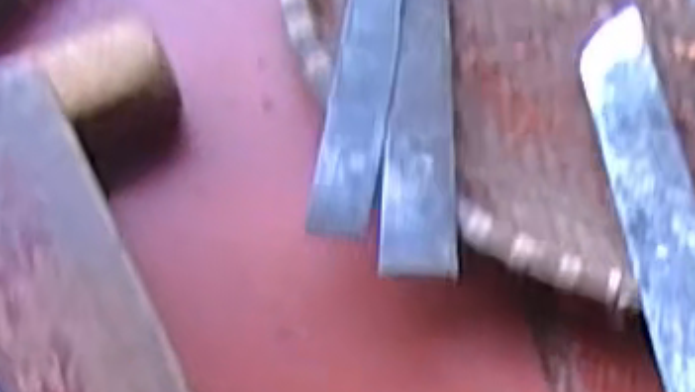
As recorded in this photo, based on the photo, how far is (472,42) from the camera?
1.618ft

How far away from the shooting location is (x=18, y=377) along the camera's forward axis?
37.0cm

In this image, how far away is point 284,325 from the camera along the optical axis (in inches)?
17.61

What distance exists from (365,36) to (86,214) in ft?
0.436

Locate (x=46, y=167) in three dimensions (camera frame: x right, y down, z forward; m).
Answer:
(-0.090, -0.008, 0.401)

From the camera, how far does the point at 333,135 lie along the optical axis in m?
0.453

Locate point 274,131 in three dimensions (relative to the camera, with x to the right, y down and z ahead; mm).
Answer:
(-27, -24, 488)

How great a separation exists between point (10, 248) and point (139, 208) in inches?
3.33

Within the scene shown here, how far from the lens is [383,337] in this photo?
44.8cm

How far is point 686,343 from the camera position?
40.0 centimetres

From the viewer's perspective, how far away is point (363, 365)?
443mm

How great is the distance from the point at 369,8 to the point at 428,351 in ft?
0.420

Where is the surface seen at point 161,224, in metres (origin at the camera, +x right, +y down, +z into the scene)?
(-0.065, 0.010, 0.466)

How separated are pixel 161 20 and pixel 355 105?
9.6 cm

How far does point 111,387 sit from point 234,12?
19.3cm

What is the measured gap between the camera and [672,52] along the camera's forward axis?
488 mm

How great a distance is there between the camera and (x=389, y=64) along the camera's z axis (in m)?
0.469

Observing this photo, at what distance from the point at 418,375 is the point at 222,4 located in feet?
0.556
